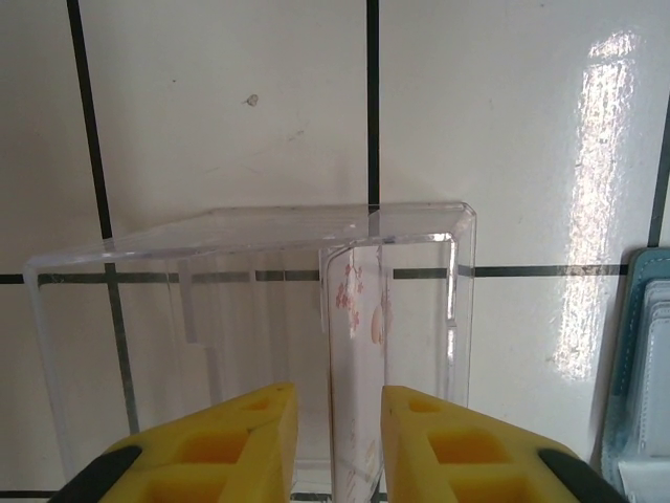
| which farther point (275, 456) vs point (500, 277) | point (500, 277) |
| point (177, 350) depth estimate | 16.3 cm |
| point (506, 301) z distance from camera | 15.4 cm |
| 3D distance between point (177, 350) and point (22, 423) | 7.9 cm |
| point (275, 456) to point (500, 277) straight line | 11.4 cm |
